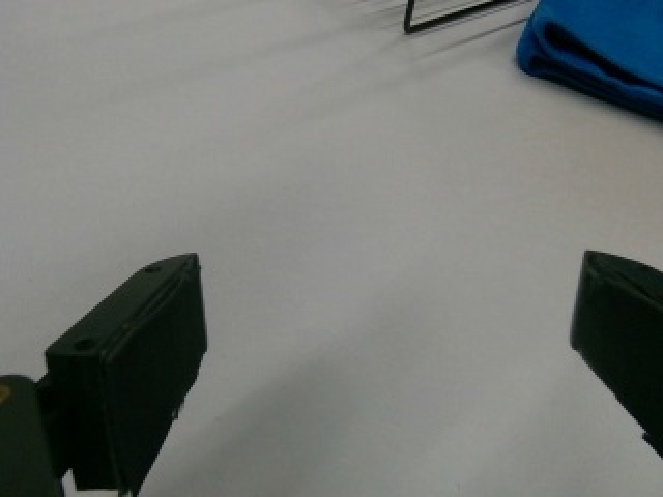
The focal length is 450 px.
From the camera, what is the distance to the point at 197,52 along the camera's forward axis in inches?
10.14

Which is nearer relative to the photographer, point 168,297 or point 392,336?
point 168,297

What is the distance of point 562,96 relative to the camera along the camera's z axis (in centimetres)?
26.7

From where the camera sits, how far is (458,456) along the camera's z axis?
0.439ft

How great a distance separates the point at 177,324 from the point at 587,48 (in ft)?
0.972

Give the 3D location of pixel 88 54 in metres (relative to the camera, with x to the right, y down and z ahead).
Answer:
(-0.133, -0.106, 0.246)

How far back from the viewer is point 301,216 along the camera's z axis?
0.188m

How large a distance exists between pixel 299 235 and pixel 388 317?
0.049 meters

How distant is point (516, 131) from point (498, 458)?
0.172m

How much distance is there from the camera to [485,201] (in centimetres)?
20.3

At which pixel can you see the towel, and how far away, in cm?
[661,56], 28.6 cm

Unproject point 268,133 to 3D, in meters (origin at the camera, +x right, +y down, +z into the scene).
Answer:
(-0.031, -0.056, 0.219)

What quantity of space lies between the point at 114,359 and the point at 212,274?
4.10 inches

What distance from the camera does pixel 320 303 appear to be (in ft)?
0.534

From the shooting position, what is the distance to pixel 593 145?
0.238 metres

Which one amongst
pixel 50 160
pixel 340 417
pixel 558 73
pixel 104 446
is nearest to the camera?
pixel 104 446

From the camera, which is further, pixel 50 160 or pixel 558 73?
pixel 558 73

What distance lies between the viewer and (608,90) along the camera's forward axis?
26.3 cm
